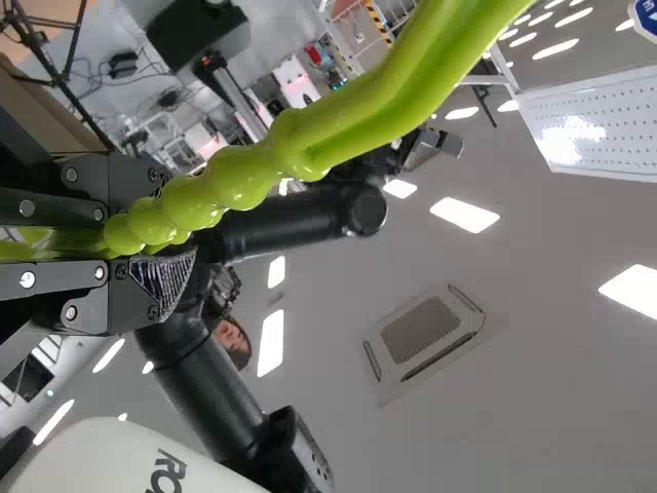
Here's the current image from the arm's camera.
Camera-to-pixel x=473, y=415 range? Report lengths in metres. Format: JSON Answer: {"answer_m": 2.23}
How far back from the lens is pixel x=136, y=402? Report lengths in metres. Format: JSON Answer: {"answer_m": 4.41}
Which sits closer to the camera, pixel x=169, y=116 or pixel x=144, y=78, in this frame? Format: JSON Answer: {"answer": "pixel x=144, y=78"}
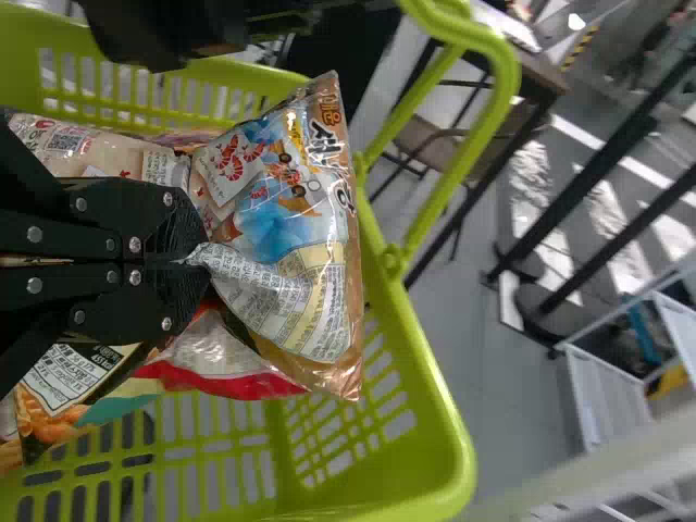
Camera-to-pixel x=578, y=246 range? Report lengths in metres. Format: JSON Answer: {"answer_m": 2.68}
How far back from the lens is pixel x=501, y=313? Report lengths in metres. Format: JSON Answer: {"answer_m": 1.93}
Which sits closer to the camera, pixel x=610, y=456 or pixel x=659, y=414, in this frame? Format: JSON Answer: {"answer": "pixel x=610, y=456"}
